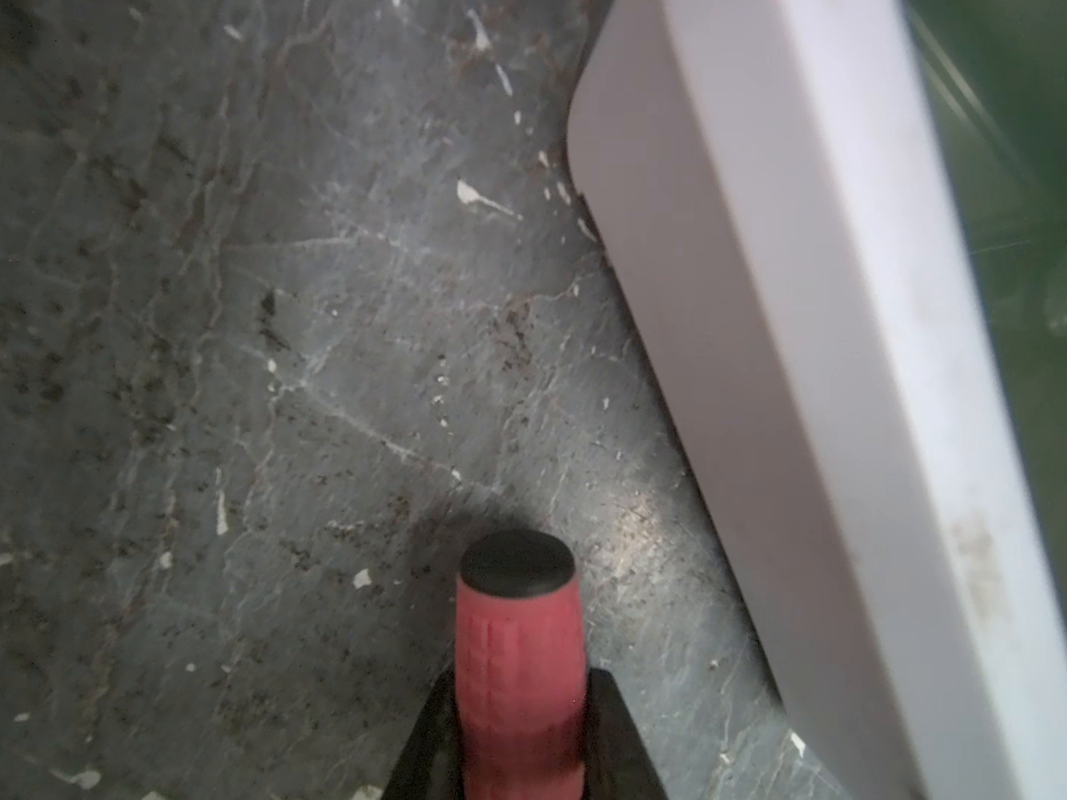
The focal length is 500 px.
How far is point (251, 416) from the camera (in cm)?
8.5
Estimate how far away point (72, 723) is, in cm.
8.9
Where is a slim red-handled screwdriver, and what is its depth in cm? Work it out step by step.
Position in the image: (520, 650)
Opposite edges: (457, 710), (583, 710)
Apparent size = 583 - 457 = 126 px
Actual size ≈ 1.9 cm
Distance = focal length * actual size / apparent size = 500 * 1.9 / 126 = 7.5 cm
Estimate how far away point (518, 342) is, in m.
0.087
